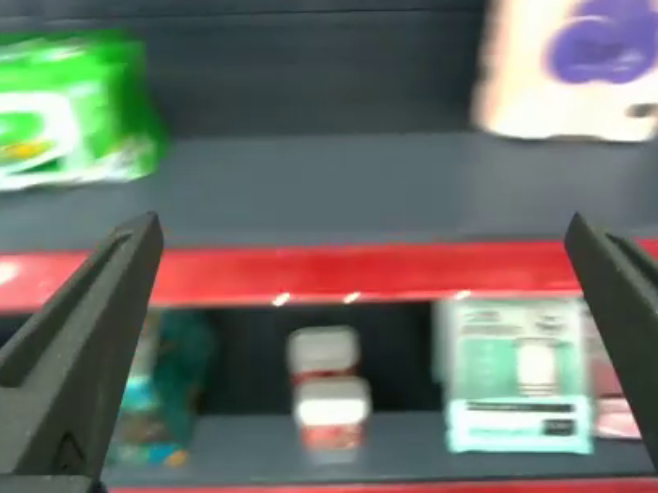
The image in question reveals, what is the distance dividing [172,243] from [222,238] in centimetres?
3.5

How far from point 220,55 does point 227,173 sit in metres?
0.222

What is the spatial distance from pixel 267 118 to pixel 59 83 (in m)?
0.186

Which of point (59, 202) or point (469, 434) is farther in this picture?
point (469, 434)

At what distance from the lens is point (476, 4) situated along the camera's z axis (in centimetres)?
55.7

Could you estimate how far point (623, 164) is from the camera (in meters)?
0.425

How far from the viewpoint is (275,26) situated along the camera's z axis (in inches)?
22.52

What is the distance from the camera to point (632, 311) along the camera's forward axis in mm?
100

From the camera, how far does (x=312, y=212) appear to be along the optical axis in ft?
1.276

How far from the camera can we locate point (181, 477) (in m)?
0.644

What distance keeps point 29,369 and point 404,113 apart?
0.450 metres

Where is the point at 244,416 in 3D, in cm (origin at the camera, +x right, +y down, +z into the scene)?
(-11.1, 22.2, 69.4)

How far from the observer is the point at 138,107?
1.345 ft

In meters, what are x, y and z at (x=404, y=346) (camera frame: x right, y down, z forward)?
(0.105, 0.140, 0.745)

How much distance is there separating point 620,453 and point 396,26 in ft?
1.869

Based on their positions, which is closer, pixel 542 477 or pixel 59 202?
pixel 59 202

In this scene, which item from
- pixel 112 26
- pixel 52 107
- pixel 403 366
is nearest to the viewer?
pixel 52 107

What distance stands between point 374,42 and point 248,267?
0.336m

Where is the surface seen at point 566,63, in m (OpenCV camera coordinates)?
(0.180, -0.139, 0.404)

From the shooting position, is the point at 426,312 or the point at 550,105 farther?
the point at 426,312

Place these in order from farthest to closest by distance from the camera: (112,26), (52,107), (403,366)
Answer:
(403,366) > (112,26) > (52,107)

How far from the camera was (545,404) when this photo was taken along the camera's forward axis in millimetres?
643

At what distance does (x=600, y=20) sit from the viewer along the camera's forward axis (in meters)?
0.382
